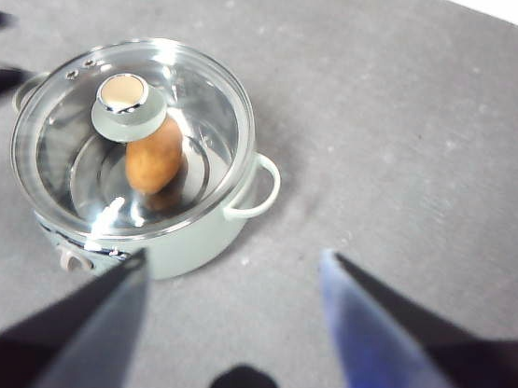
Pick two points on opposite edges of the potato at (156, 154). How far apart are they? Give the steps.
Actual size ≈ 8.0 cm
Endpoints: (129, 183), (180, 131)
Size in pixels = √((180 − 129)² + (183 − 131)²) = 73 px
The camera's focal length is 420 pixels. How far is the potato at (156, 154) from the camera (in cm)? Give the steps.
Depth = focal length × actual size / size in pixels = 420 × 8.0 / 73 = 46.0 cm
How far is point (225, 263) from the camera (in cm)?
49.3
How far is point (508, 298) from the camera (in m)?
0.464
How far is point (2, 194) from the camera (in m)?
0.539
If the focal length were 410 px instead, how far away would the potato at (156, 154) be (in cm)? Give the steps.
Depth = focal length × actual size / size in pixels = 410 × 8.0 / 73 = 44.9 cm
